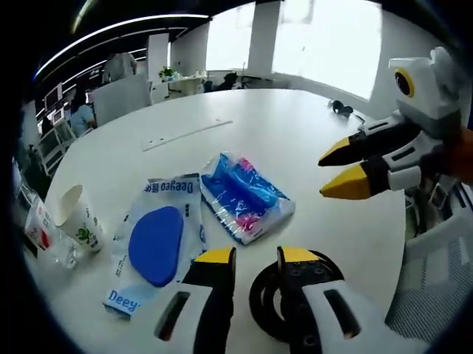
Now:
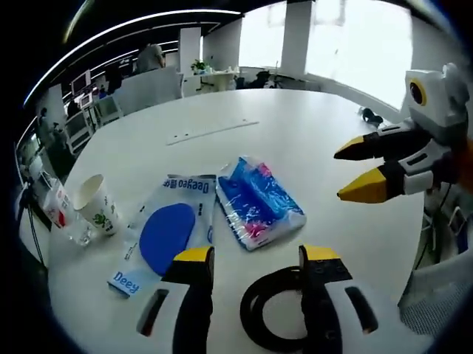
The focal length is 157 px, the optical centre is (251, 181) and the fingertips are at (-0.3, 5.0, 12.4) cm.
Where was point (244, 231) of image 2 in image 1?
[237, 226]
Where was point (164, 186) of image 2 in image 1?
[146, 191]
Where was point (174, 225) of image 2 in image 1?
[162, 230]
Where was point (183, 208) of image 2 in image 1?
[169, 211]
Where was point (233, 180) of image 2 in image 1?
[216, 177]
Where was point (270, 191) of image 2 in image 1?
[255, 184]
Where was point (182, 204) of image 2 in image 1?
[168, 207]
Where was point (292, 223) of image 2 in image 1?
[283, 211]
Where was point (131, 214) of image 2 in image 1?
[115, 226]
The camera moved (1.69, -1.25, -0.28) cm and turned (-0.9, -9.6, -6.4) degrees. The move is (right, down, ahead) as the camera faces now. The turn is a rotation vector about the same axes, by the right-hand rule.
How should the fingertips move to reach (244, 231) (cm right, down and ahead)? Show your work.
In image 1: (237, 226)
Lens distortion: too large to triangulate
Estimated depth ≈ 19.9 cm
Right of the camera ≈ -0.9 cm
Down from the camera ≈ 6.6 cm
From the fingertips = (right, down, depth) - fingertips = (-0.9, 6.6, 19.9) - (-0.3, 5.0, 12.4) = (-0.6, 1.6, 7.5) cm
Is that point where the fingertips would close? no
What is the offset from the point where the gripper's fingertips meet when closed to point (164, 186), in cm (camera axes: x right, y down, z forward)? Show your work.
In image 1: (146, 191)
Lens distortion: too large to triangulate
Estimated depth ≈ 24.2 cm
Right of the camera ≈ -15.1 cm
Down from the camera ≈ 0.8 cm
From the fingertips = (right, down, depth) - fingertips = (-15.1, 0.8, 24.2) - (-0.3, 5.0, 12.4) = (-14.8, -4.2, 11.8) cm
Is that point where the fingertips would close? no
